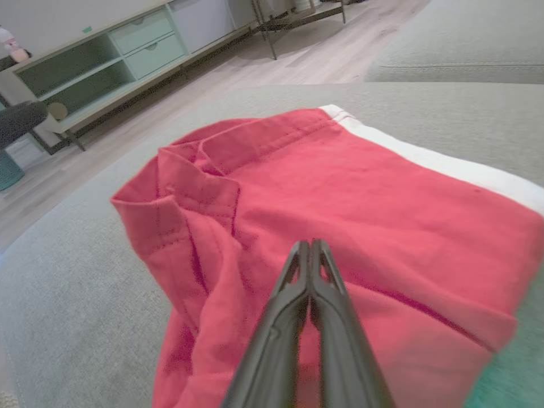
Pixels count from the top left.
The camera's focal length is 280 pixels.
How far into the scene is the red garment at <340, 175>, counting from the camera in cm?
13.9cm
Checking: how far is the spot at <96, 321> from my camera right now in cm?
21.0cm
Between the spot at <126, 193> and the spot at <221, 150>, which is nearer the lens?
the spot at <126, 193>
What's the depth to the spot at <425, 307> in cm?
8.8cm
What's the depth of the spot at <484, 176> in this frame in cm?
11.8cm
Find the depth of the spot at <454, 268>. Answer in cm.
9.4cm
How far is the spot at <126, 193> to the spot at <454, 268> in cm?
13.6cm
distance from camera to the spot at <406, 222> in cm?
11.2cm
